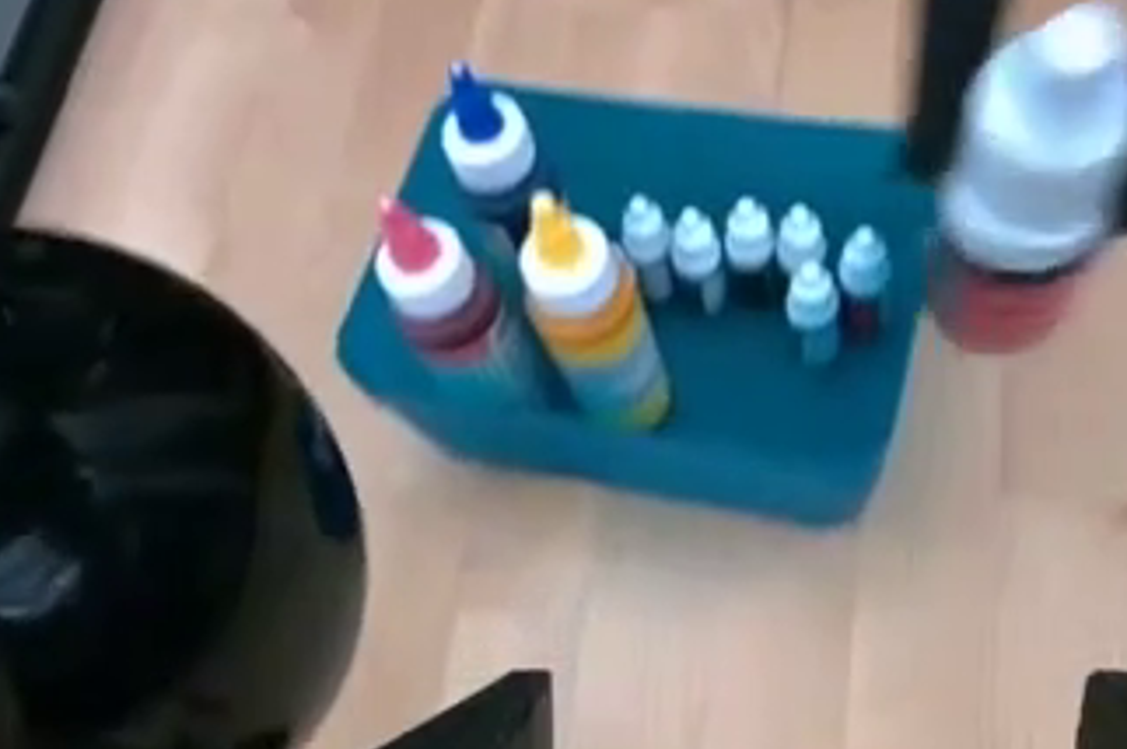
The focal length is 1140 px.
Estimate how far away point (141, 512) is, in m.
0.189
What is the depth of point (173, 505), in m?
0.193
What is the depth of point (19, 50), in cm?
50.8
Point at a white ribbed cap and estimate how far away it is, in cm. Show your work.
Position in the image: (1058, 106)
Edge pixels: (997, 266), (1099, 6)
Span in pixels = sqrt((1099 - 997)^2 + (266 - 6)^2) = 279 px
Actual span ≈ 2.4 cm
Distance = focal length * actual span / span in pixels = 1140 * 2.4 / 279 = 9.8 cm
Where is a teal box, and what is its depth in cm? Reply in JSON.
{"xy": [624, 152], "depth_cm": 40.0}
